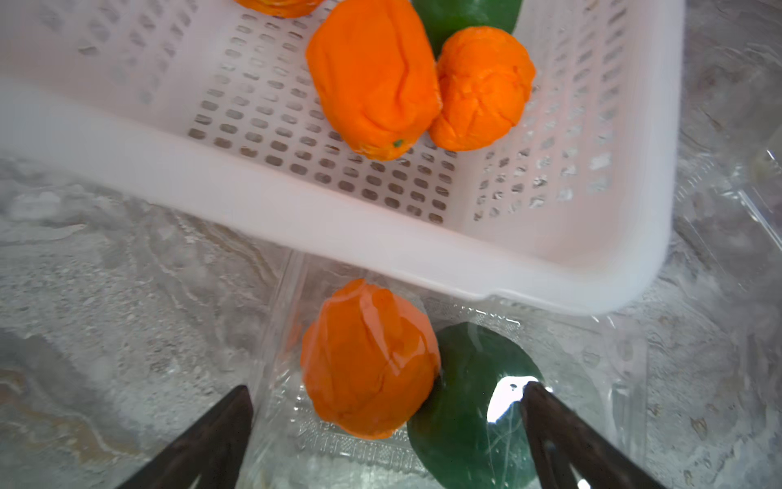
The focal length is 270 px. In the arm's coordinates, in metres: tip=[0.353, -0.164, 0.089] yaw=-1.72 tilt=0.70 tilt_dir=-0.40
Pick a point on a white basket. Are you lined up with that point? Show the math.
White basket: at (339, 221)
Where the gripper would land if it went straight down: (382, 386)
Gap right in the picture ≈ -0.019 m
Gap up in the picture ≈ 0.050 m
Picture right, in the arm's axes = (cos(yaw), sin(yaw)) = (cos(-1.72), sin(-1.72)) = (-0.149, -0.989)
Picture up, in the arm's axes = (-sin(yaw), cos(yaw)) = (0.989, -0.149)
Move = gap right × picture right + gap up × picture up = -0.019 × (-0.149, -0.989) + 0.050 × (0.989, -0.149) = (0.052, 0.011) m
Goal = tip + move = (0.353, -0.164) + (0.052, 0.011) = (0.405, -0.153) m
Distance to move = √(0.052² + 0.011²) = 0.053 m
Lined up (within 0.02 m)? 0.053 ≥ 0.02, so no
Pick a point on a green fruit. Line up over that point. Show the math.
Green fruit: at (473, 402)
Where the gripper would land if it went straight down: (382, 386)
Gap right in the picture ≈ 0.038 m
Gap up in the picture ≈ -0.008 m
Picture right, in the arm's axes = (cos(yaw), sin(yaw)) = (cos(-1.72), sin(-1.72)) = (-0.149, -0.989)
Picture up, in the arm's axes = (-sin(yaw), cos(yaw)) = (0.989, -0.149)
Move = gap right × picture right + gap up × picture up = 0.038 × (-0.149, -0.989) + (-0.008) × (0.989, -0.149) = (-0.014, -0.036) m
Goal = tip + move = (0.353, -0.164) + (-0.014, -0.036) = (0.339, -0.200) m
Distance to move = √((-0.014)² + (-0.036)²) = 0.039 m
Already lined up (within 0.02 m)? 0.039 ≥ 0.02, so no
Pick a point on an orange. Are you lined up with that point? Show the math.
Orange: at (367, 359)
Where the gripper would land if it went straight down: (382, 386)
Gap right in the picture ≈ -0.005 m
Gap up in the picture ≈ 0.009 m
Picture right, in the arm's axes = (cos(yaw), sin(yaw)) = (cos(-1.72), sin(-1.72)) = (-0.149, -0.989)
Picture up, in the arm's axes = (-sin(yaw), cos(yaw)) = (0.989, -0.149)
Move = gap right × picture right + gap up × picture up = -0.005 × (-0.149, -0.989) + 0.009 × (0.989, -0.149) = (0.010, 0.004) m
Goal = tip + move = (0.353, -0.164) + (0.010, 0.004) = (0.363, -0.160) m
Distance to move = √(0.010² + 0.004²) = 0.011 m
Lined up (within 0.02 m)? 0.011 < 0.02, so yes
